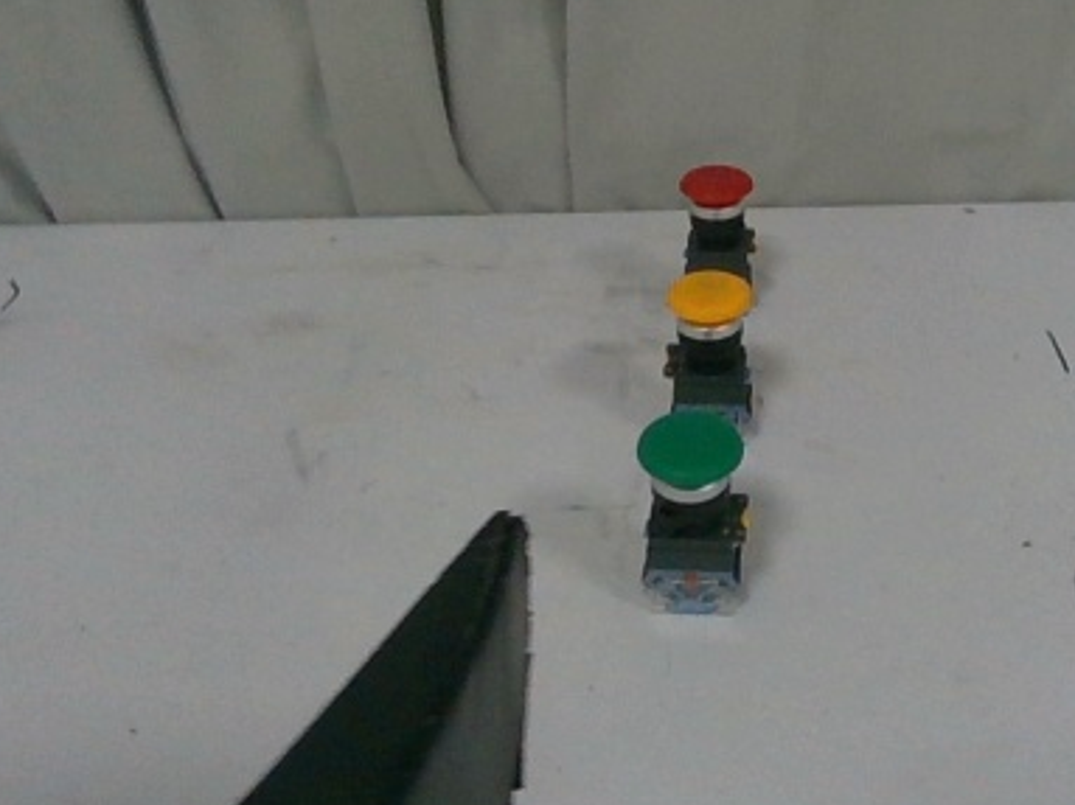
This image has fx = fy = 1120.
If the camera were focused on the red button seen at (714,186), would switching to the green button seen at (689,452) mean focusing nearer? yes
If both were identical tools, which would look smaller to this wrist camera, the red button seen at (714,186) or the green button seen at (689,452)? the red button
Measuring sideways from the red button seen at (714,186), which edge of the frame, right or left, could a ruler reach in the shortest distance? right
